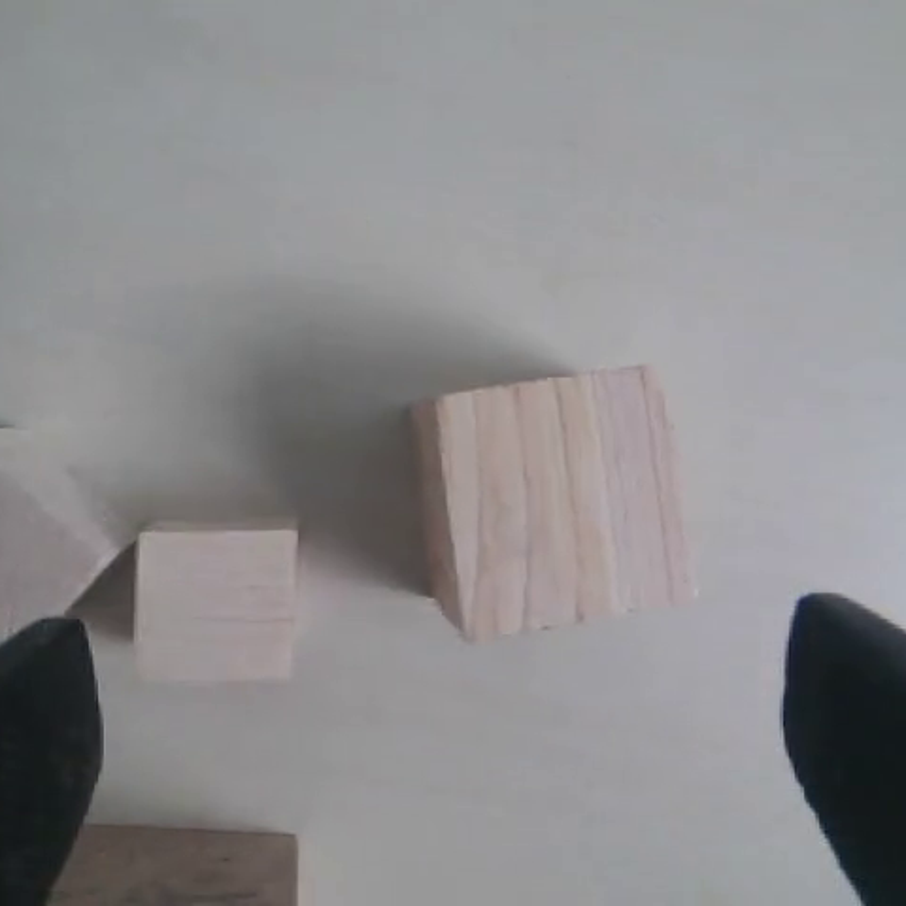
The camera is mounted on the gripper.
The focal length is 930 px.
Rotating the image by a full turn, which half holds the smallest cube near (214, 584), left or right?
Left

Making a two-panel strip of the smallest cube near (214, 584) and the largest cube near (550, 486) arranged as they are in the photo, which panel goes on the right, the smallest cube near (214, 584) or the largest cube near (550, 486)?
The largest cube

